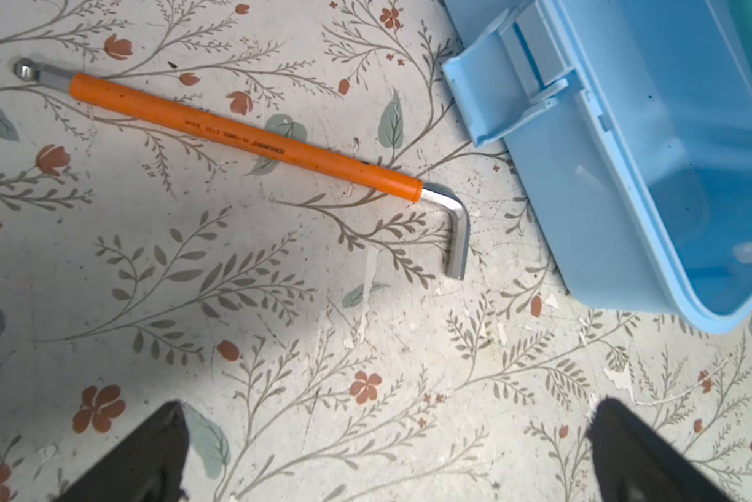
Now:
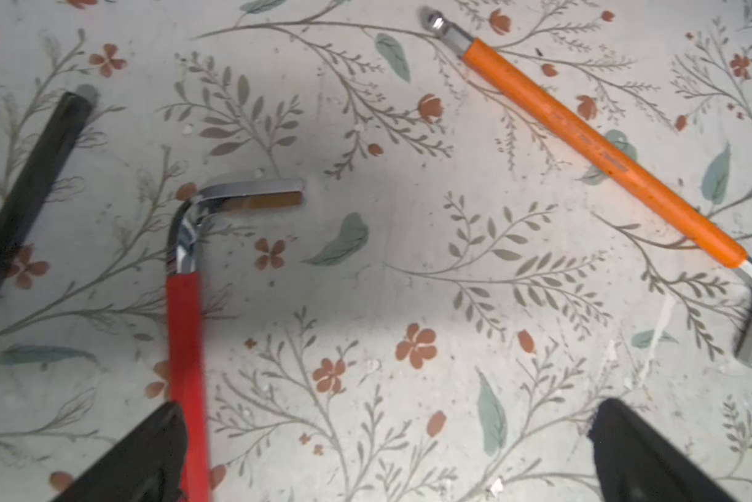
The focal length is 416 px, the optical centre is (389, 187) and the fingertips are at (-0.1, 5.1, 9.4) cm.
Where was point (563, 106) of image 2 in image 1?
[203, 110]
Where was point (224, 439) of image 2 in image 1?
out of view
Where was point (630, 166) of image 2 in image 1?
[288, 145]
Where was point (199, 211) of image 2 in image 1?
out of view
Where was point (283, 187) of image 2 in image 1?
out of view
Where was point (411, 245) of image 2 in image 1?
[65, 309]
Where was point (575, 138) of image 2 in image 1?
[222, 137]
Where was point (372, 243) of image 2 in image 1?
[12, 326]
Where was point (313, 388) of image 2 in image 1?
out of view
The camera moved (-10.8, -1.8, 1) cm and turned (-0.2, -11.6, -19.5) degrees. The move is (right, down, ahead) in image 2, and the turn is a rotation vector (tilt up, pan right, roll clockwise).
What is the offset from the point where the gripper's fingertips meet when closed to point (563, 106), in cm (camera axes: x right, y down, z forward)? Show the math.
Same point in image 1: (203, 110)
Lens distortion: small
With the camera's turn undone = (203, 110) rotated by (0.2, 11.6, 19.5) degrees = (329, 72)
Disparity in x = 329 - 563 = -234 px
Pixels from centre = 329 - 389 = -60 px
Depth = (focal length × move right - pixels from centre × move ahead) / disparity = (416 × (-10.8) - (-60) × 1) / (-234) = (-4492.8 - (-60)) / (-234) = -4432.8 / (-234) = 18.9 cm
Right of the camera ≈ 7.9 cm
Down from the camera ≈ -3.4 cm
Offset = (right, down, depth) - fingertips = (7.9, -3.4, 18.9) - (-0.1, 5.1, 9.4) = (8.0, -8.5, 9.5) cm
Between the fingers? no
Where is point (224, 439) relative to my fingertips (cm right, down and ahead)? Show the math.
Same point in image 1: out of view, so can't triangulate
Depth ≈ 15.1 cm
Right of the camera ≈ -6.0 cm
Down from the camera ≈ 8.6 cm
Offset = (right, down, depth) - fingertips = (-6.0, 8.6, 15.1) - (-0.1, 5.1, 9.4) = (-5.9, 3.5, 5.7) cm
Between the fingers? no
